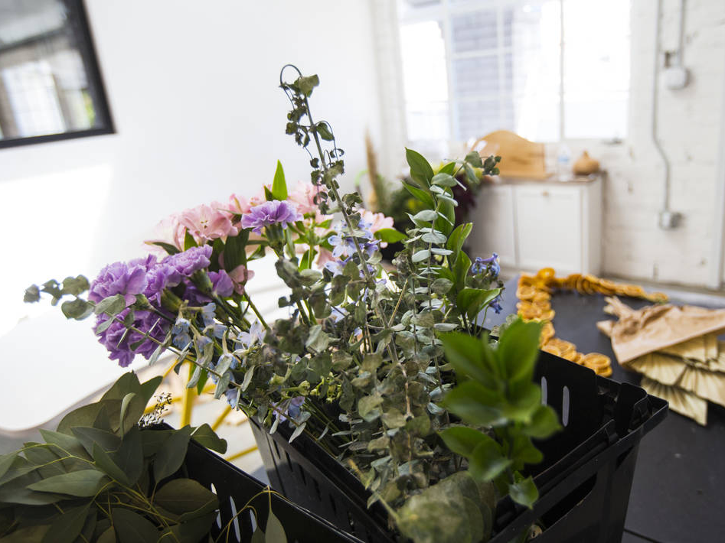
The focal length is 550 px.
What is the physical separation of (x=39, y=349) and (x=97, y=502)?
4.39 feet

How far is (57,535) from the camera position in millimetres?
457

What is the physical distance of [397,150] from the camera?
15.9 feet

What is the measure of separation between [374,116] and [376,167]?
558 mm

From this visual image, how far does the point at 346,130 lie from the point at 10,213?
2.49 m

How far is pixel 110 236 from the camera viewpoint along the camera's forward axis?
337 centimetres

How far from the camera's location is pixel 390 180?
4.77 m

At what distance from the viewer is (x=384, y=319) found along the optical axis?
450 mm

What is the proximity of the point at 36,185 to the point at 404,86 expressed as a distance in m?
2.88

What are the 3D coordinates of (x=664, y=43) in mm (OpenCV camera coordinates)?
(1774, -1339, 3210)

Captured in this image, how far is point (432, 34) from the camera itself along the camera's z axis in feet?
14.1

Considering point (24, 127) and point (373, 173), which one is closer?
point (24, 127)

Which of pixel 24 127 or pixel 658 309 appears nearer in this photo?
pixel 658 309

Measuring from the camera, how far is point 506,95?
13.1ft

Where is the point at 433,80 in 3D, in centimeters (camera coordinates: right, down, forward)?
(57, -153, 443)

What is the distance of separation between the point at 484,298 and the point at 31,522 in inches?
17.3

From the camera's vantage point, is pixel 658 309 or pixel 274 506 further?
pixel 658 309

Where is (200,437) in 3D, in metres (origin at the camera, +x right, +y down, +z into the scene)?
(-0.16, 0.16, 0.54)

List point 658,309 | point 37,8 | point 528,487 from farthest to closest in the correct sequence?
point 37,8
point 658,309
point 528,487

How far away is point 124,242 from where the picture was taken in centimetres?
344

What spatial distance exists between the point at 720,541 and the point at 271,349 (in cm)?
71

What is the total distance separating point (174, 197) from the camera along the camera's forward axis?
3613 mm

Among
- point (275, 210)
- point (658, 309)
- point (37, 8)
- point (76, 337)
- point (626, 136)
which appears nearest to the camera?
point (275, 210)
